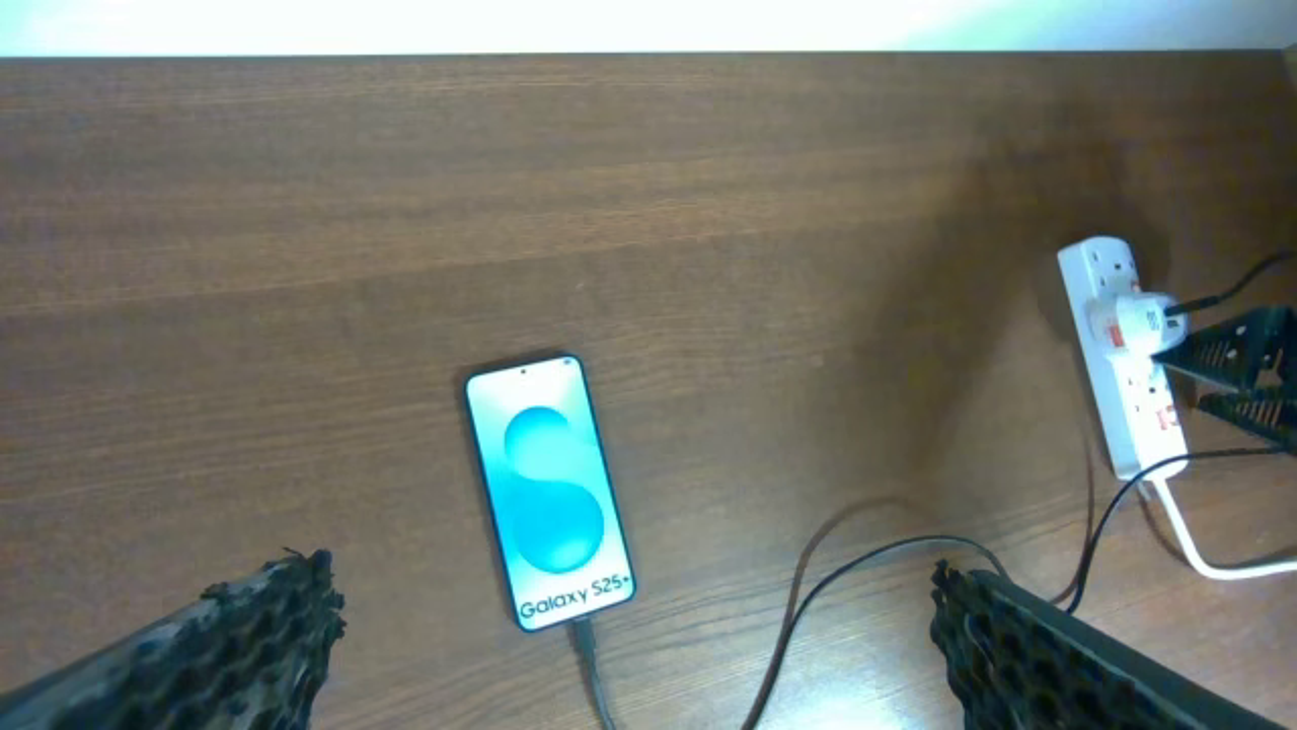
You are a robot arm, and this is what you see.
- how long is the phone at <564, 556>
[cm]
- 15.8 cm.
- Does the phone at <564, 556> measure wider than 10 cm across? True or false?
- False.
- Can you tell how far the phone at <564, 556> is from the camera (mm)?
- 402 mm.
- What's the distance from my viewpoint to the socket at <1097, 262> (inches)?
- 21.9 in.
